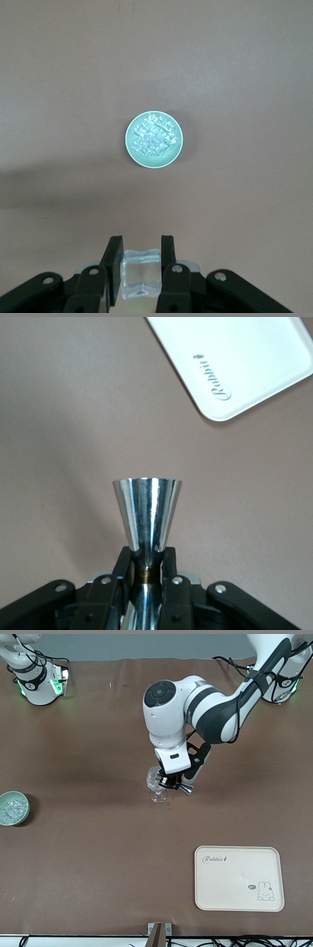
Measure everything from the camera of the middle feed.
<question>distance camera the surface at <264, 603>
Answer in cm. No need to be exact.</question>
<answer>37 cm</answer>
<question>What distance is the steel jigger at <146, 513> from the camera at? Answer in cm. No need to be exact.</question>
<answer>13 cm</answer>
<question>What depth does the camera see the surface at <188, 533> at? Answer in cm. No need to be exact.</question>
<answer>37 cm</answer>
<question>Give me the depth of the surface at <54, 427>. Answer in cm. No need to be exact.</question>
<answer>38 cm</answer>
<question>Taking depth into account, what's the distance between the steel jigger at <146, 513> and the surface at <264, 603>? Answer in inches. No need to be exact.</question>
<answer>13 in</answer>
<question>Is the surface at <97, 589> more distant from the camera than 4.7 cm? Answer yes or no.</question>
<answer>yes</answer>
